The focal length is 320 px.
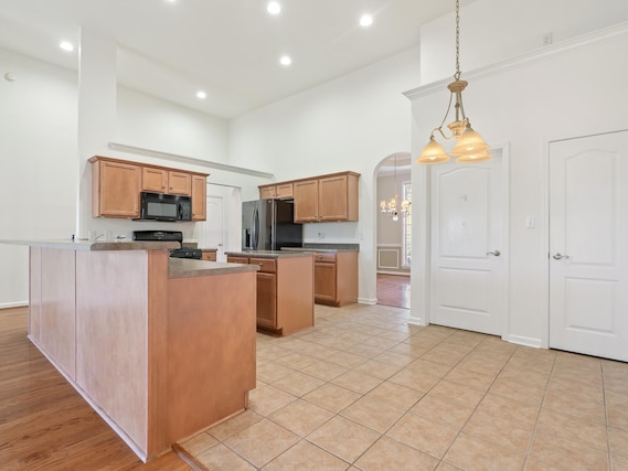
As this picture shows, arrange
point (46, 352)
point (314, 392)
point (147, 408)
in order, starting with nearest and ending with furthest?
point (147, 408), point (314, 392), point (46, 352)

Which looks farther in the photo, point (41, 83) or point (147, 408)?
point (41, 83)

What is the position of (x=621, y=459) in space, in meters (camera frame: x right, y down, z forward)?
(1.54, 1.12, 1.65)

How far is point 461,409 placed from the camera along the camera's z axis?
2.09 meters

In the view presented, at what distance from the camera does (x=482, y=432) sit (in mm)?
1845

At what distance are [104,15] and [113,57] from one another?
0.61 meters

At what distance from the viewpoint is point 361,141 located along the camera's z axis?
5.63 metres

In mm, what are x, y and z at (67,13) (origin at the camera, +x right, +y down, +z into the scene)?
(-3236, -2916, 4113)

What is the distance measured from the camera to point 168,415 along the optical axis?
1.66 m

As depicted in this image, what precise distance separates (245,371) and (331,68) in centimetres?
533

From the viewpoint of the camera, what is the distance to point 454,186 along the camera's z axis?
13.0 feet

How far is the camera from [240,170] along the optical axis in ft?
22.1

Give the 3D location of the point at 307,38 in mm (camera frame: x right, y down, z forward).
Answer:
(-103, -2948, 4763)

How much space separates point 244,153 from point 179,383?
6.57 meters

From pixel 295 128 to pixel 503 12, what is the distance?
389cm

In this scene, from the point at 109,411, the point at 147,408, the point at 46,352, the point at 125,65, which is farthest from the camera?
the point at 125,65

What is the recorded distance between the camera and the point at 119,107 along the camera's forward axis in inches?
237

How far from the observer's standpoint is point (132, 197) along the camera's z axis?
15.9 feet

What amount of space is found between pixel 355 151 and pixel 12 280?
19.5 feet

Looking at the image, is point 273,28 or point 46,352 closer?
point 46,352

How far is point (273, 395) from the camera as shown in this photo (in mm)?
2257

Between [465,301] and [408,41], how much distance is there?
3875 millimetres
